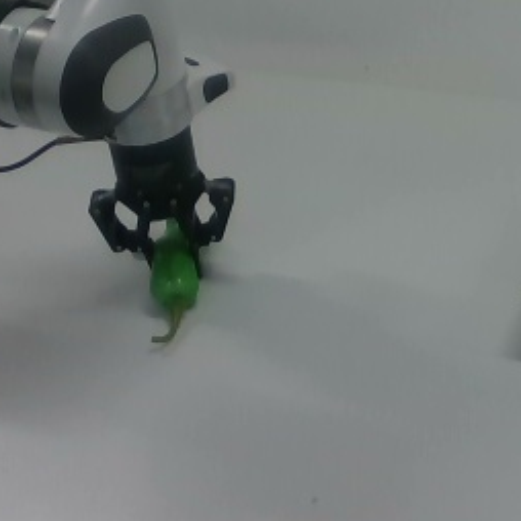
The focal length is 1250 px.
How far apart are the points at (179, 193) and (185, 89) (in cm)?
11.2
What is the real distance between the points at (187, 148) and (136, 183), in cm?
5.5
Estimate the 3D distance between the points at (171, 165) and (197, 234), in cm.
9.8
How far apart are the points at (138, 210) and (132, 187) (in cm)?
3.8
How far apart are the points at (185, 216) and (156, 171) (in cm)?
7.1
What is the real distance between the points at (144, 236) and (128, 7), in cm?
26.7
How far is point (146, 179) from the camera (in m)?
1.105
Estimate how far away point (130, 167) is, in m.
1.102
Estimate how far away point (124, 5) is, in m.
0.990
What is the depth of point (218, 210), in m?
1.159
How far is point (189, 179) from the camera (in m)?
1.141
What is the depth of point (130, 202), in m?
1.151
